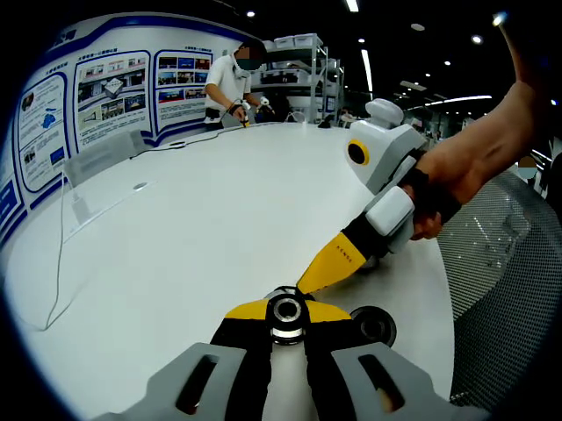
What's the z-distance of the surface at <372, 217> from the camera?
A) 18.4 centimeters
B) 6.6 centimeters
C) 30.7 centimeters
D) 11.0 centimeters
-> D)
What is the true 3D distance from the surface at <320, 131> to the surface at <372, 217>?
A) 114.8 centimeters
B) 228.8 centimeters
C) 162.0 centimeters
-> A)
Find the distance between the surface at <324, 237> and the surface at <257, 260>.
A) 8.4 centimeters
B) 17.6 centimeters
-> A)
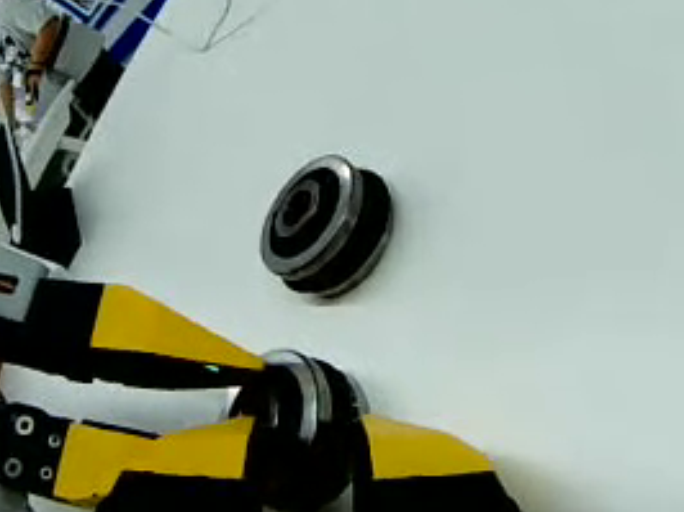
What's the z-distance of the surface at <464, 271> from the camera?
A) 13.5 centimeters
B) 22.0 centimeters
-> A)
What is the true 3D distance from the surface at <55, 1> to the surface at <309, 168>?
A) 377.3 centimeters
B) 603.5 centimeters
-> A)
Find the distance between the surface at <541, 304> and the surface at <294, 83>.
A) 4.6 centimeters
B) 9.4 centimeters
C) 18.8 centimeters
D) 2.3 centimeters
-> C)
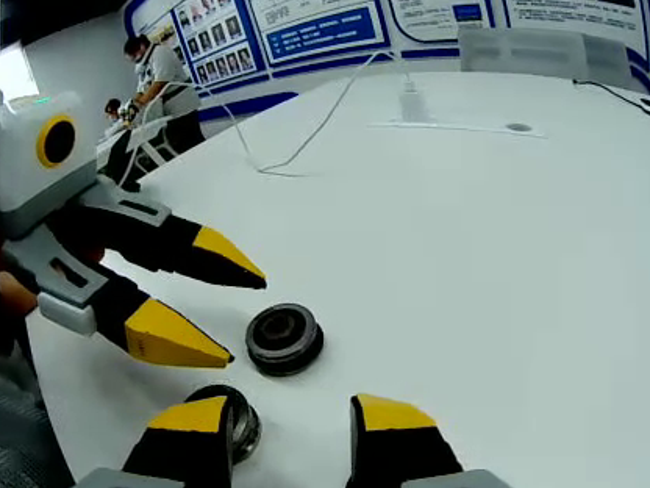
What's the z-distance of the surface at <455, 374> from the camera?
A) 23.6 centimeters
B) 36.8 centimeters
C) 9.7 centimeters
D) 15.1 centimeters
-> D)
What is the true 3D distance from the surface at <455, 374> to the surface at <216, 63>?
A) 347.1 centimeters
B) 519.7 centimeters
-> A)
Find the distance between the surface at <413, 125> and the surface at <86, 401>.
A) 52.6 centimeters
B) 27.7 centimeters
-> A)
